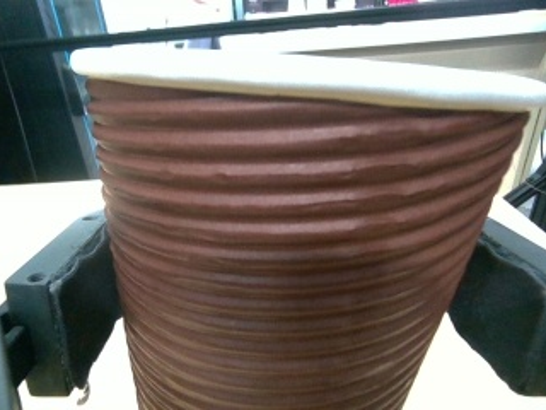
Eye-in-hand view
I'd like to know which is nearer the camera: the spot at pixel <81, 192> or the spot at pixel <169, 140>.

Should be the spot at pixel <169, 140>.

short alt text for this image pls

Paper cup between black gripper jaws

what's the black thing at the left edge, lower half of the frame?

A gripper jaw

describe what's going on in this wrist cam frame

A brown ribbed paper cup with a white rim fills most of the view, with a black gripper jaw on either side of it. Behind it is a pale surface, with a cluttered, blurry background at the top.

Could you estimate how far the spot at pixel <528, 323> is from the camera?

I'd say 6.9 cm.

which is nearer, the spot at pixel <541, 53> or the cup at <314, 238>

The cup at <314, 238>, it seems.

